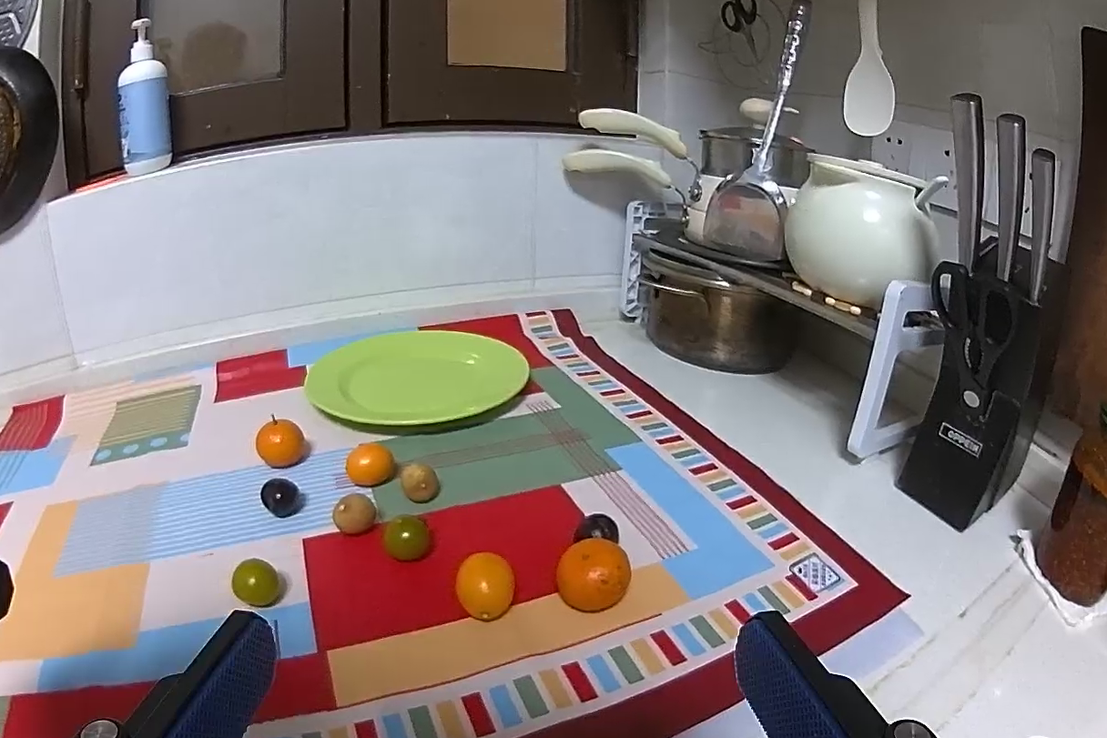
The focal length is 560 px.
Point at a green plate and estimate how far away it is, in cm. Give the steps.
Position in the image: (403, 378)
Endpoints: (304, 385), (528, 371)
Span in the image = sqrt((528 - 304)**2 + (385 - 371)**2) = 224 px
Physical span ~ 21.6 cm
Depth = focal length * physical span / span in the image = 560 * 21.6 / 224 = 54.0 cm
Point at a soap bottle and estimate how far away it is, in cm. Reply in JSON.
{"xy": [145, 136], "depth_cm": 44.0}
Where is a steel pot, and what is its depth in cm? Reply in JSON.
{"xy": [706, 320], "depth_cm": 57.7}
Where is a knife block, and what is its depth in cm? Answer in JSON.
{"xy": [964, 456], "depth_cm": 33.6}
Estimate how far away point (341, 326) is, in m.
0.615
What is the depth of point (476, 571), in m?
0.293
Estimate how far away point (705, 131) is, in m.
0.538
